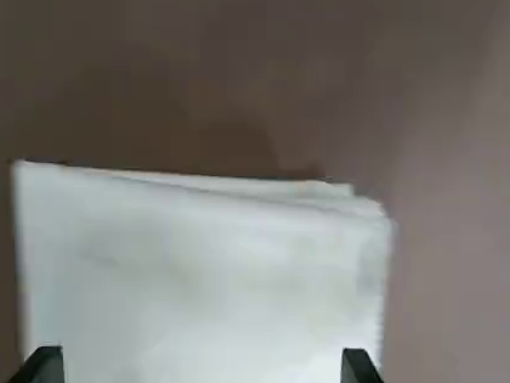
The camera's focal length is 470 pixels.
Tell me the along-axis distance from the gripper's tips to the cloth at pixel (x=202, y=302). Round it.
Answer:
10 cm
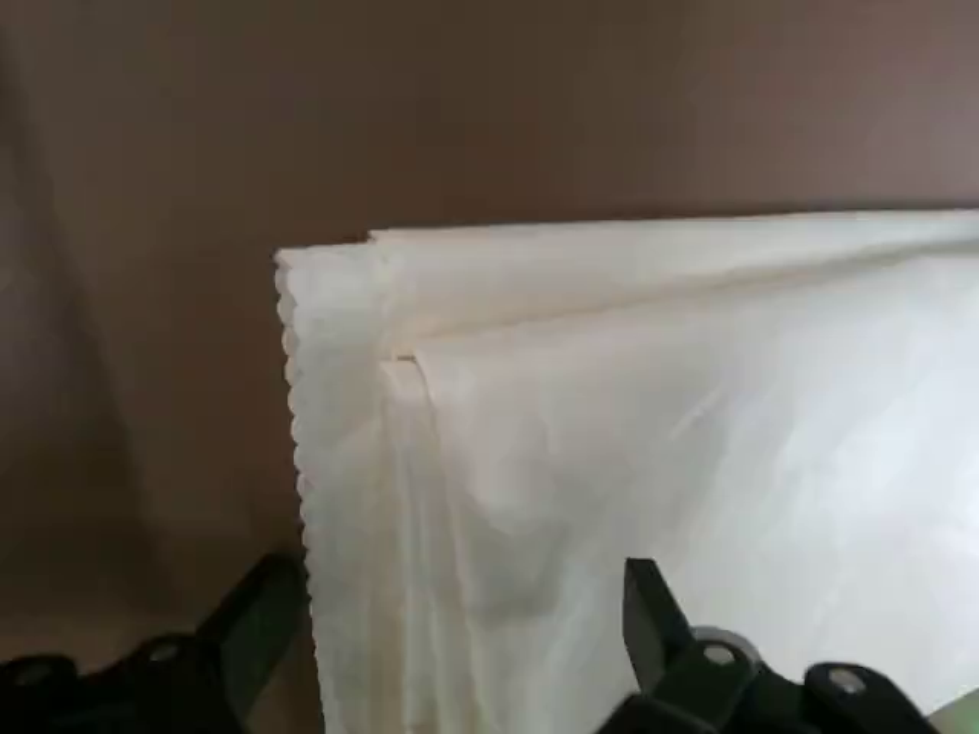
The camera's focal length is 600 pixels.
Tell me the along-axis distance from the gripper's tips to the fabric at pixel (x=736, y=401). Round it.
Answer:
3 cm
